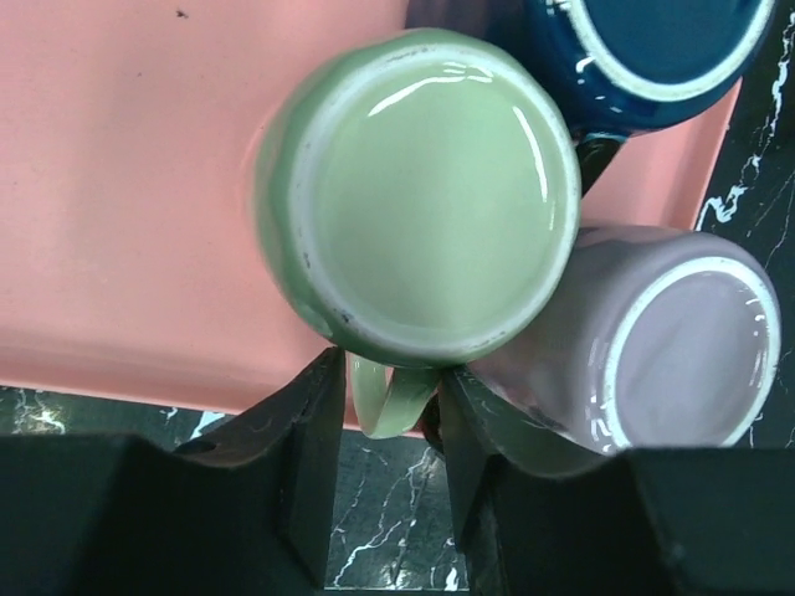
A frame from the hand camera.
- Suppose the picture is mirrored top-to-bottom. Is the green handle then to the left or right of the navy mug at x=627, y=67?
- left
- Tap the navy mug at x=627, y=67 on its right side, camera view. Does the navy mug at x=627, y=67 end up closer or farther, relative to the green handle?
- closer
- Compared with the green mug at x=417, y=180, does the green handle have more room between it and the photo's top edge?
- yes
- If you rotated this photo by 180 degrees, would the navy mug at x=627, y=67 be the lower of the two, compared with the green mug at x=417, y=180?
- yes
